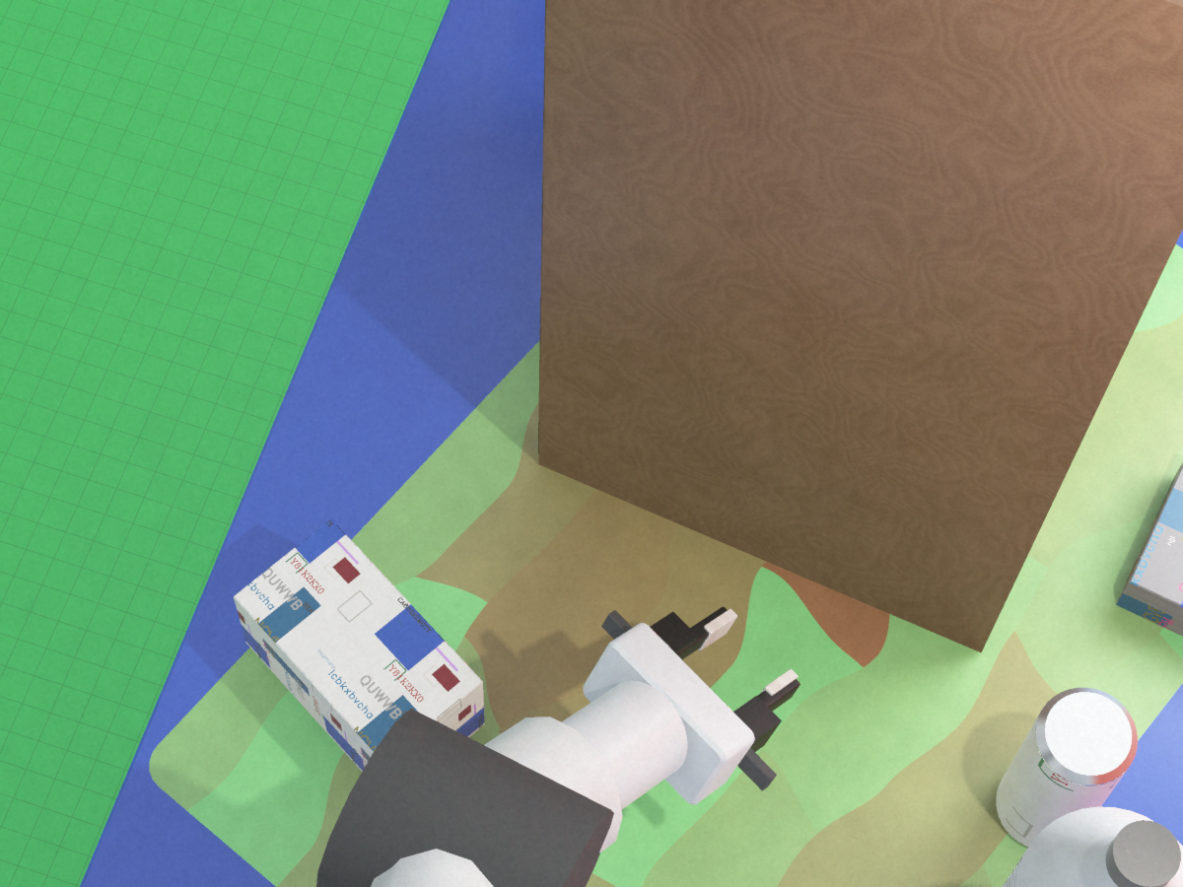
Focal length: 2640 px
point-to-point distance the can located at [1066, 761]–point [326, 274]: 130 cm.
point-to-point distance point [599, 19]–the box located at [354, 646]: 45 cm.
point [513, 381] distance from point [665, 290]: 30 cm.
the box located at [354, 646] z-depth: 144 cm.
3D dist point [1177, 473] to point [1108, 716]: 23 cm.
